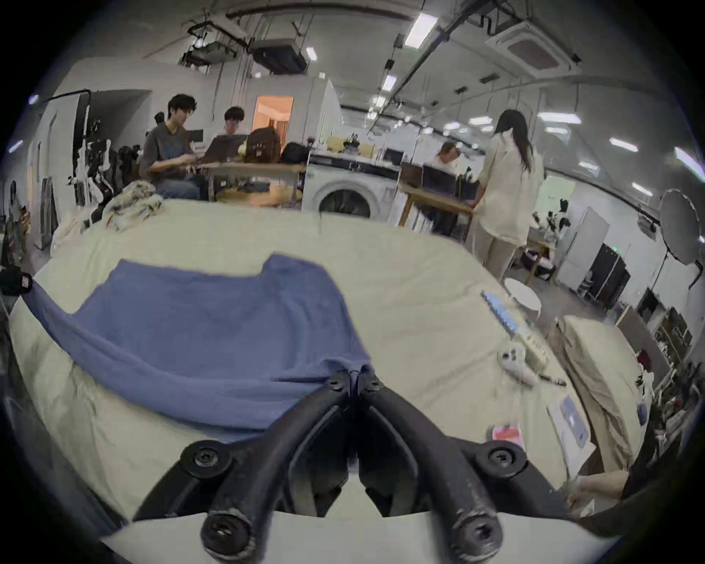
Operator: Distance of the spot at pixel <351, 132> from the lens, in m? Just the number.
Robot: 5.920
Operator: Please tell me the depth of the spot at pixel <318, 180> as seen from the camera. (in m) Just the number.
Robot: 1.196
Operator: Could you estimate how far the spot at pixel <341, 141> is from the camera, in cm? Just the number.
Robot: 560.3
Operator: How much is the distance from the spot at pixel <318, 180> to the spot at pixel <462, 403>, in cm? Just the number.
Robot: 129.9
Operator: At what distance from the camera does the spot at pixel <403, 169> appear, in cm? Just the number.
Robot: 139.9
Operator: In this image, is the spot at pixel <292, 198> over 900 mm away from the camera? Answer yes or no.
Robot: yes
